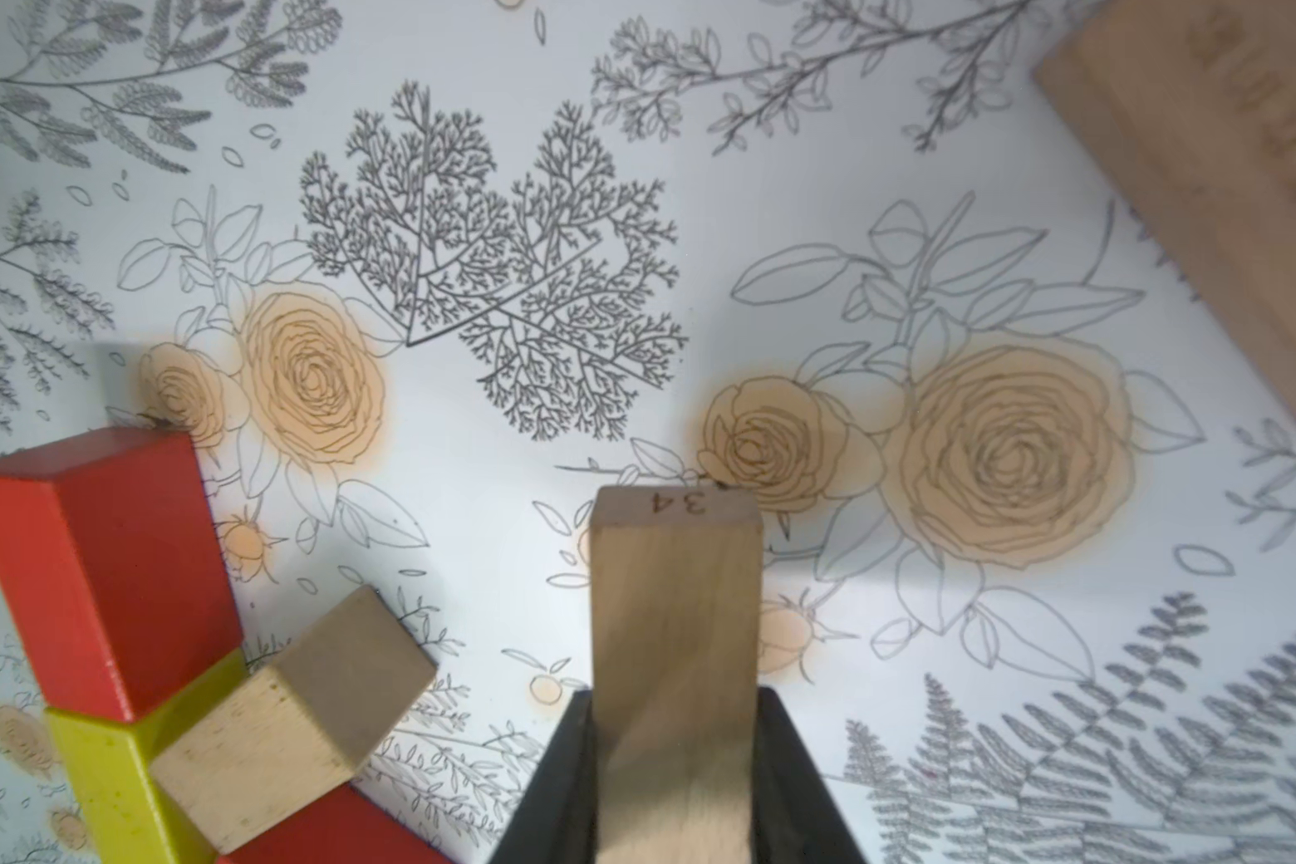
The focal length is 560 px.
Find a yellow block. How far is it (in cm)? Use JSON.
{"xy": [156, 856], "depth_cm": 15.0}
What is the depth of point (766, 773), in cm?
7.6
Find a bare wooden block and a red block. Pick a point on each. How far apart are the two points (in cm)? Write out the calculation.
Bare wooden block: at (683, 776), depth ≈ 8.3 cm
Red block: at (90, 509), depth ≈ 12.7 cm
Offset in the image plane ≈ 13.7 cm
Depth offset = 12.7 - 8.3 = 4.4 cm
Straight-line distance = sqrt(offset in the image plane^2 + depth offset^2) = sqrt(13.7^2 + 4.4^2) = 14.4 cm
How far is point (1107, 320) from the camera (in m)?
0.091
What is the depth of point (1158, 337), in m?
0.090
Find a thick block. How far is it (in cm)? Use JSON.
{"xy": [1253, 90], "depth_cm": 6.9}
